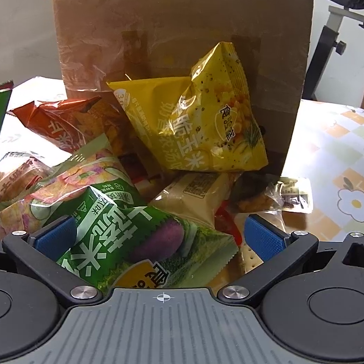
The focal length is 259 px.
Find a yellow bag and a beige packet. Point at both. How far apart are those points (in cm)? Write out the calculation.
Yellow bag: pixel (200, 119), depth ~ 19.2 cm
Beige packet: pixel (193, 195), depth ~ 20.0 cm
Offset across the image ~ 5.9 cm
Depth offset = 20.0 - 19.2 = 0.8 cm
Total distance = sqrt(offset across the image**2 + depth offset**2) = sqrt(5.9**2 + 0.8**2) = 6.0 cm
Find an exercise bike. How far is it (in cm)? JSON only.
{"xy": [334, 21], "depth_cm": 67.1}
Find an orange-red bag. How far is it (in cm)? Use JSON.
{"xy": [69, 126], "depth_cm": 24.2}
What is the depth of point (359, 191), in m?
0.250
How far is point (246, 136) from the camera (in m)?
0.218
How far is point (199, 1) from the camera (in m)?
0.200
